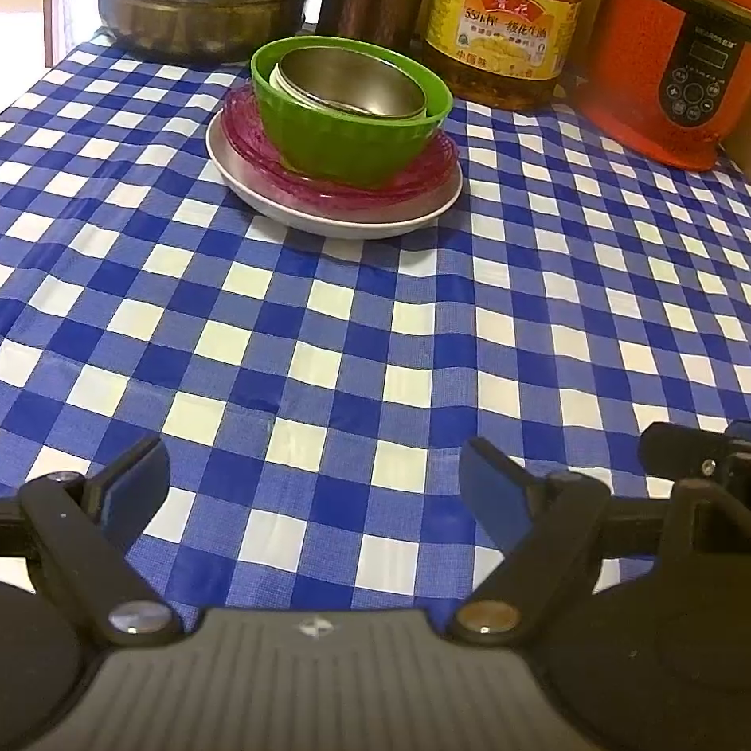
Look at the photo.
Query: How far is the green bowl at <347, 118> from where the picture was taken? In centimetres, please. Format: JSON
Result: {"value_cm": 36.1}
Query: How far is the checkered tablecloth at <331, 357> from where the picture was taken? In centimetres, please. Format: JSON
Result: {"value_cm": 34.7}
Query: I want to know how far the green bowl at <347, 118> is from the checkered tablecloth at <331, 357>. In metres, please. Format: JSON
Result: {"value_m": 0.149}
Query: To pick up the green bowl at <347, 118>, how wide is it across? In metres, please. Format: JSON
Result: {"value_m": 0.124}
